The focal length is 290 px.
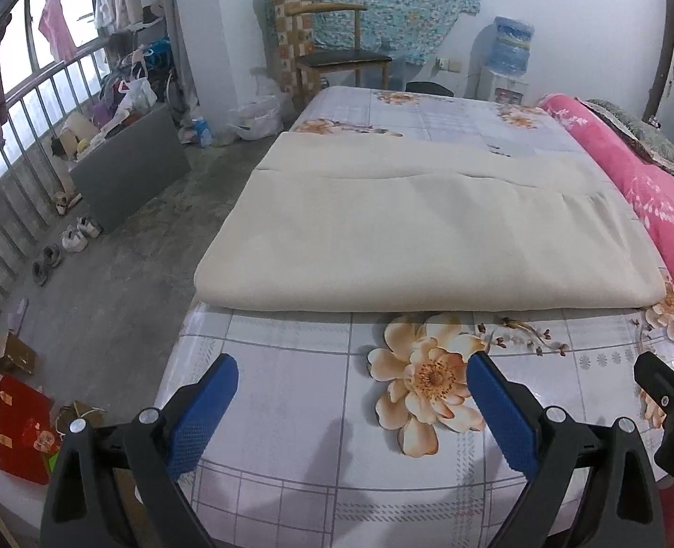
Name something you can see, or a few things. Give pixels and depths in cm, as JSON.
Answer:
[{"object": "flowered tablecloth", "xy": [304, 401], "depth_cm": 18.7}, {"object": "cream garment", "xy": [422, 241], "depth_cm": 23.1}]

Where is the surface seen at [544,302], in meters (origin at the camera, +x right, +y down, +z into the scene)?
(0.169, 0.023, 0.193)

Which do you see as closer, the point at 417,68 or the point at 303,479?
the point at 303,479

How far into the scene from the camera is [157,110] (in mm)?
959

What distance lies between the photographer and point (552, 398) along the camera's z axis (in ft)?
0.54

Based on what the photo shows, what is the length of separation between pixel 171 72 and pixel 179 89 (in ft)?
0.48

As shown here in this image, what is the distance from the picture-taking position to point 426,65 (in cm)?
148.0

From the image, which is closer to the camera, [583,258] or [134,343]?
[583,258]

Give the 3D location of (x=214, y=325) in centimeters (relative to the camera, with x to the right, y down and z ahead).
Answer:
(-10.3, 4.3, 22.5)

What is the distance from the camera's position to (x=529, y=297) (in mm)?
192

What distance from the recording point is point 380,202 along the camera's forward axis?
26.8 centimetres

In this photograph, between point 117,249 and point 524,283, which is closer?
point 524,283

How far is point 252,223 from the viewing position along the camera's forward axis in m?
0.27

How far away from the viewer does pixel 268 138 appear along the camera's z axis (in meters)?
1.42

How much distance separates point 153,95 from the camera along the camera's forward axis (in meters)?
1.00

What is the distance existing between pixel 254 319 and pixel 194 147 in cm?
167.2

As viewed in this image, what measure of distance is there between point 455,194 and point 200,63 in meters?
1.70

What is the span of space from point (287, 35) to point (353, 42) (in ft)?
1.43
